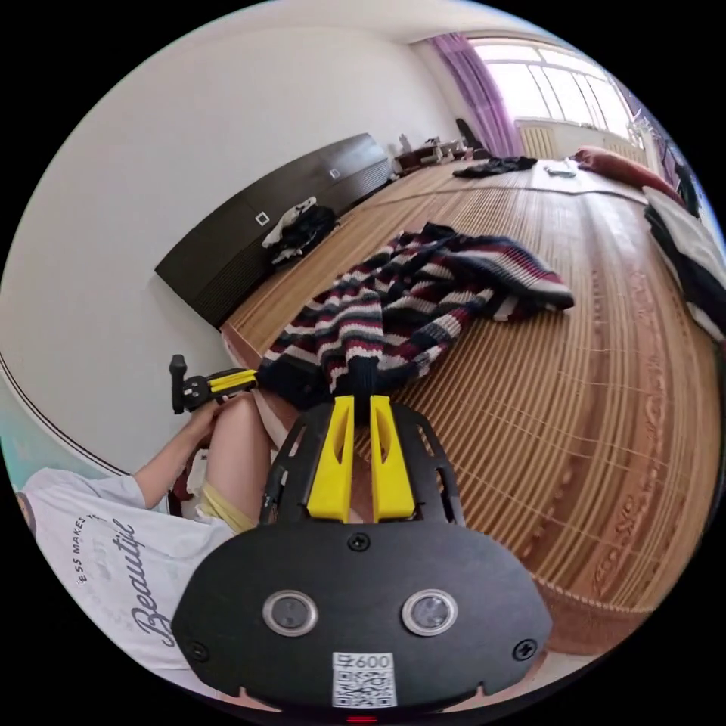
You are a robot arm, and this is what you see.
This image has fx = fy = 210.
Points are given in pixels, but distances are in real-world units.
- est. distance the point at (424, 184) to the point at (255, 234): 120.5cm
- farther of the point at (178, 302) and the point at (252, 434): the point at (178, 302)
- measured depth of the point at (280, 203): 125.5cm
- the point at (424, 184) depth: 99.9cm
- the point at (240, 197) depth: 106.0cm
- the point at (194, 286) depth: 110.0cm
